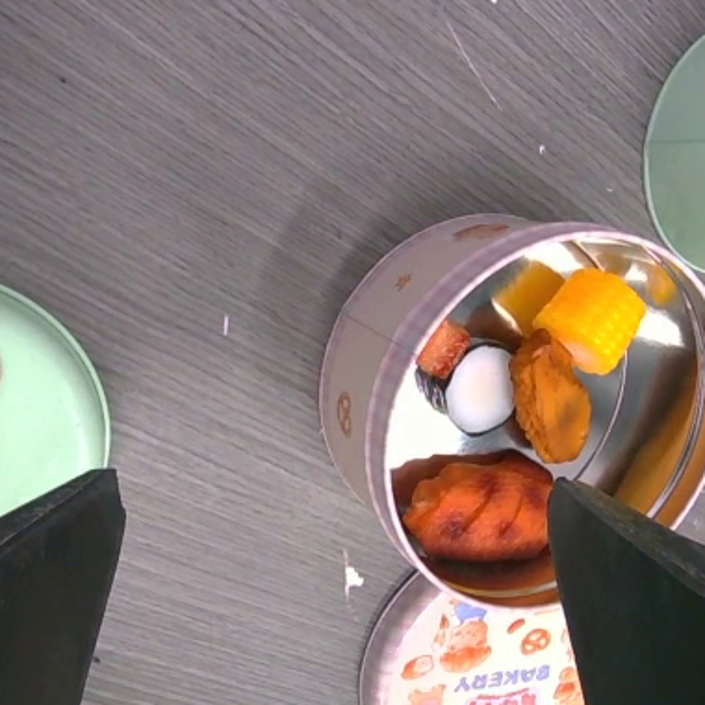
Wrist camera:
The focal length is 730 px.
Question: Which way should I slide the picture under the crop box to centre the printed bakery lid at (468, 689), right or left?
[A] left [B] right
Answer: A

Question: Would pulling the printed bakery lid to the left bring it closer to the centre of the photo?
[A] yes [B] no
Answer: A

